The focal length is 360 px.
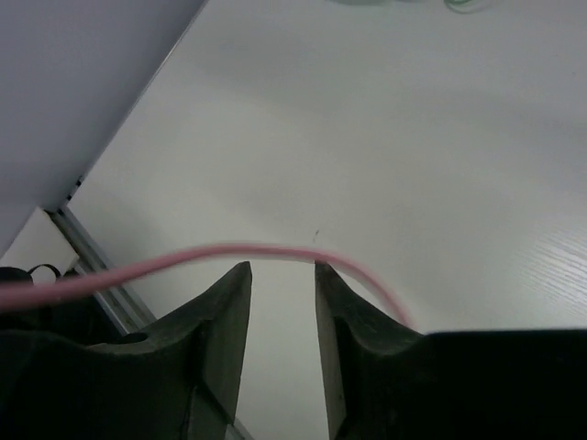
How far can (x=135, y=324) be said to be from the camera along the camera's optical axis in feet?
1.441

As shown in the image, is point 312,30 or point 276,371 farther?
point 312,30

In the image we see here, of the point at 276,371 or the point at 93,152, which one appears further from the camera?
the point at 93,152

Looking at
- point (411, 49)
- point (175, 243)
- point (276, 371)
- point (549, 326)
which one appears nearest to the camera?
point (549, 326)

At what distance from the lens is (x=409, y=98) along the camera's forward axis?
36.8 centimetres

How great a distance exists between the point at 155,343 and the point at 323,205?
0.311 m

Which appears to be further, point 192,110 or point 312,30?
point 192,110

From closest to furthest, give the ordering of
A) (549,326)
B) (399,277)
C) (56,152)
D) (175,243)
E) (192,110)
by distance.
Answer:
(549,326) < (399,277) < (175,243) < (192,110) < (56,152)

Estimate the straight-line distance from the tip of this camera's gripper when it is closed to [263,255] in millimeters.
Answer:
240

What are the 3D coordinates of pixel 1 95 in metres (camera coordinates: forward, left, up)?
(0.533, 0.437, 0.189)

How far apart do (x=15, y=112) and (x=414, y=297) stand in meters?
0.631

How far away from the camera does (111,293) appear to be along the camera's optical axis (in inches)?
18.70

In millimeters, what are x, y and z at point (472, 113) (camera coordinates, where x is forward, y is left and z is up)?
(332, -164, 101)

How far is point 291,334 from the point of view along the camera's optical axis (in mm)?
343

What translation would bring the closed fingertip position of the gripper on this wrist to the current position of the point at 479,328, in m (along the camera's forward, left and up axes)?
(0.126, -0.146, -0.062)

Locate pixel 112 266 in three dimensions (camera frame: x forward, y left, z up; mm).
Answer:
(494, 251, -60)

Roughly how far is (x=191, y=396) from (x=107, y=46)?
2.258 ft

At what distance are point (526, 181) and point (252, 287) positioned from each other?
10.57 inches

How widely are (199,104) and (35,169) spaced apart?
32.0 centimetres

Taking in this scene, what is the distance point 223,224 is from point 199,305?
0.337 m

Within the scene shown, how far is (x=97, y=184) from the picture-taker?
0.574 meters

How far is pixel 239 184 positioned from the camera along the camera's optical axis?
435 millimetres

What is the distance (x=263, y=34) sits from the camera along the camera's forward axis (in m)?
0.507

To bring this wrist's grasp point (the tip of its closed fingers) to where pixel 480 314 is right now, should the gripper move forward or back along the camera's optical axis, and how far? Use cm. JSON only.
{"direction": "forward", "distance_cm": 12.8}

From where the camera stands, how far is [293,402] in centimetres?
32.1

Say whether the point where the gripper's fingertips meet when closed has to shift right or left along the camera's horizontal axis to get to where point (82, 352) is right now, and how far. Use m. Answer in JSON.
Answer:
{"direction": "left", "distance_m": 0.018}

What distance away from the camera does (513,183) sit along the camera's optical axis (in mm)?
297
